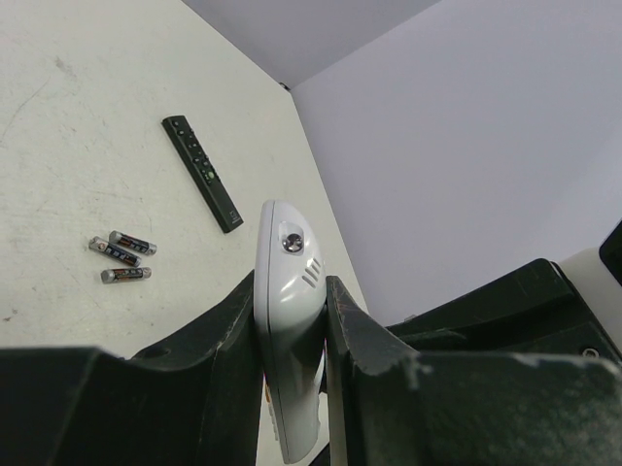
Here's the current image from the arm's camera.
[request] In this picture, how far from the camera is point (96, 104)?
[A] 16.7 cm
[B] 7.8 cm
[C] 3.6 cm
[D] 36.0 cm
[reply] D
[request] Check: point (29, 92) nearer than 50 cm to camera?
[A] No
[B] Yes
[reply] B
[request] Depth to point (57, 151), please.
[A] 7.1 cm
[B] 14.7 cm
[C] 30.4 cm
[D] 62.7 cm
[reply] C
[request] how far apart point (189, 106) and point (96, 104)
[A] 7.8 cm
[B] 15.9 cm
[C] 3.9 cm
[D] 32.2 cm
[reply] B
[request] Is the distance from the camera to point (27, 82) greater than the distance to point (189, 106)?
[A] No
[B] Yes
[reply] A
